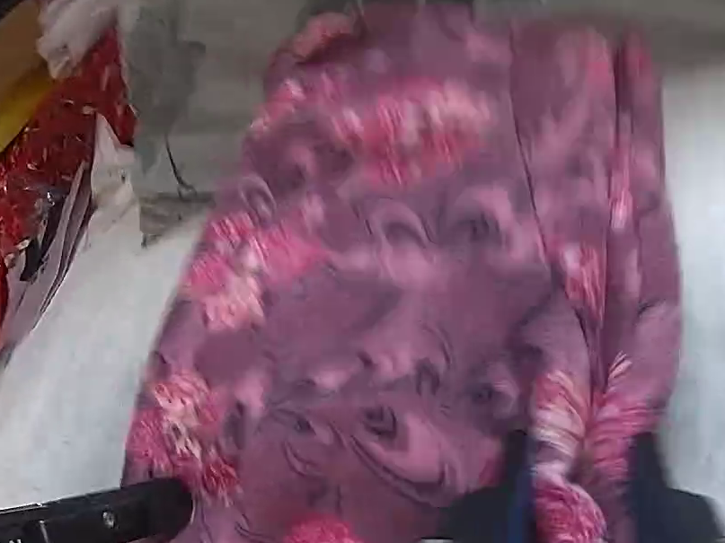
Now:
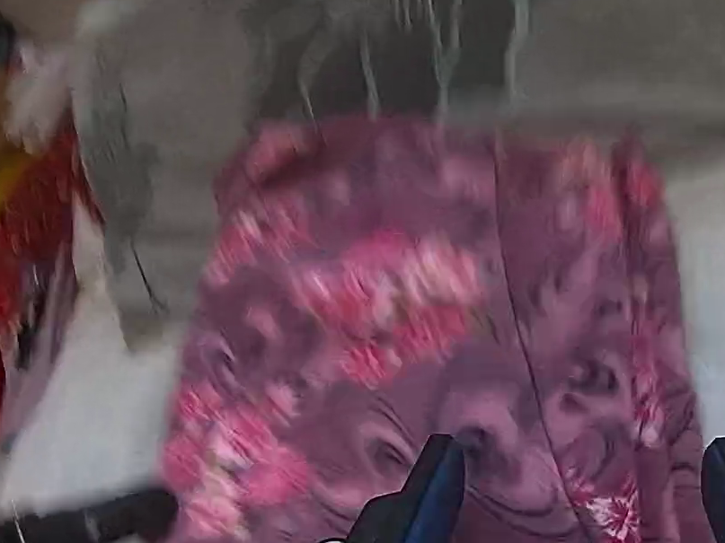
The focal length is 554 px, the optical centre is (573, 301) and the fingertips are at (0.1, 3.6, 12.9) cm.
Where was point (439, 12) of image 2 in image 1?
out of view
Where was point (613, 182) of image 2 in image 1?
[611, 52]
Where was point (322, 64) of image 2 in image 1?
out of view
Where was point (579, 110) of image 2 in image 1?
[594, 12]
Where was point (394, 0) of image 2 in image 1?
out of view
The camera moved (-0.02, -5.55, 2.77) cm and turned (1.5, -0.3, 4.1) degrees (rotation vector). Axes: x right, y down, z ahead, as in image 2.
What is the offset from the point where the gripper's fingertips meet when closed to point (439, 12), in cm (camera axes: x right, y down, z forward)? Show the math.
In image 1: out of view, so can't triangulate
Estimated depth: about 21.0 cm
Right of the camera: about -5.8 cm
Down from the camera: about -12.5 cm
From the fingertips = (right, down, depth) - fingertips = (-5.8, -12.5, 21.0) - (0.1, 3.6, 12.9) = (-5.9, -16.1, 8.1) cm
Between the fingers? no
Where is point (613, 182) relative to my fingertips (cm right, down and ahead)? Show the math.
In image 1: (611, 52)
Lens distortion: too large to triangulate
Estimated depth: about 20.2 cm
Right of the camera = (x - centre x) * depth / focal length = (613 - 573) * 20.2 / 554 = 1.5 cm
Down from the camera = (y - centre y) * depth / focal length = (182 - 301) * 20.2 / 554 = -4.3 cm
From the fingertips = (right, down, depth) - fingertips = (1.5, -4.3, 20.2) - (0.1, 3.6, 12.9) = (1.4, -7.9, 7.3) cm
Between the fingers? no
